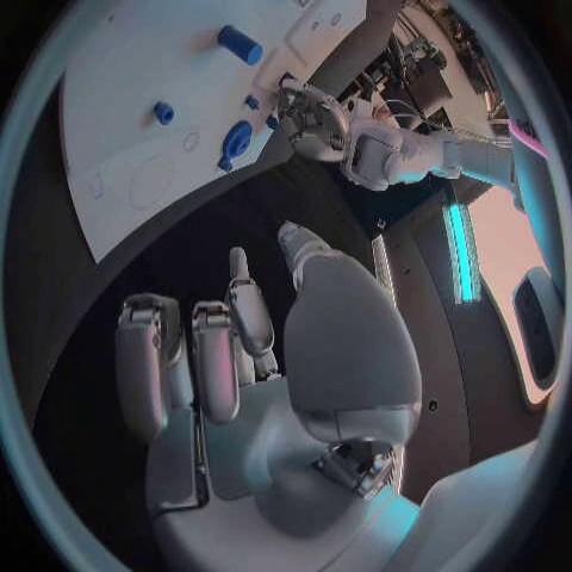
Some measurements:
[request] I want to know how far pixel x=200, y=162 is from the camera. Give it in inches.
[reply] 7.9 inches.
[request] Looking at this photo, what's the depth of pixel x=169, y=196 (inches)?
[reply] 7.4 inches.
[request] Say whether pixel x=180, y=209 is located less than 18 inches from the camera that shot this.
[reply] Yes.
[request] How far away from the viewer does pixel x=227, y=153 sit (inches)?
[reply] 8.8 inches.
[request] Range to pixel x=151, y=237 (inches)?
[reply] 8.6 inches.
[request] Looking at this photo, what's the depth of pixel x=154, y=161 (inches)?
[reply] 4.7 inches.
